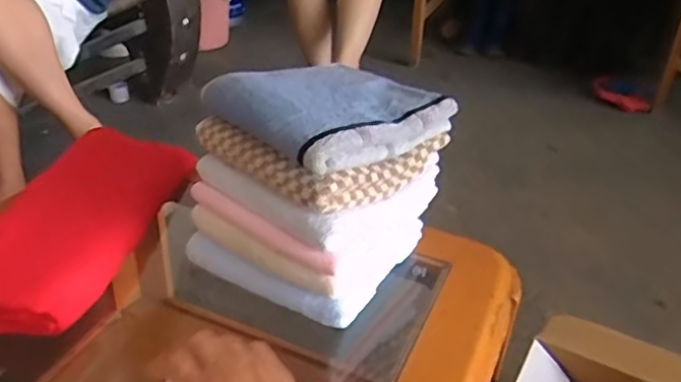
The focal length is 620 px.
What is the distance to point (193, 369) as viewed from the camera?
0.403m

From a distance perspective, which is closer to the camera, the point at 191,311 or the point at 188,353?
the point at 188,353

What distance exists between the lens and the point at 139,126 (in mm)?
1858

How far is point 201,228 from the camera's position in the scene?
2.028ft

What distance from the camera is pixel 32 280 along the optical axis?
0.549 m

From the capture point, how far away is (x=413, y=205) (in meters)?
0.675

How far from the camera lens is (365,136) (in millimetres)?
529

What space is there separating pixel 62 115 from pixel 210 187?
2.082 feet

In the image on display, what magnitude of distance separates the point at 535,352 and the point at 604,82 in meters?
1.532

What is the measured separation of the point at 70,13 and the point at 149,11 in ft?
1.723

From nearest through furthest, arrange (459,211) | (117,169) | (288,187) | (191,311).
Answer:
(288,187)
(117,169)
(191,311)
(459,211)

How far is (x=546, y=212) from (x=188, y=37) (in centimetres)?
106.6

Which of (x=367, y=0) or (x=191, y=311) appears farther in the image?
(x=367, y=0)

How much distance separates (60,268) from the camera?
22.46 inches

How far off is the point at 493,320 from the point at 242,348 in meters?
0.283

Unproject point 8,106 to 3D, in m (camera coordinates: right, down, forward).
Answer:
(-0.580, -0.148, 1.092)

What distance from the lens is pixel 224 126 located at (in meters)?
0.584

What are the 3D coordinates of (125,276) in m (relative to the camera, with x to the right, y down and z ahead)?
(-0.336, 0.134, 0.975)

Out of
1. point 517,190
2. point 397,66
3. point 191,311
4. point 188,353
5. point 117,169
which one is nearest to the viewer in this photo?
point 188,353

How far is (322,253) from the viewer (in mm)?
538

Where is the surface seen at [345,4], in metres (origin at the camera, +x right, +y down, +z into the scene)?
(0.012, -0.499, 1.670)

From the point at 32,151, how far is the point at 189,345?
145.0cm
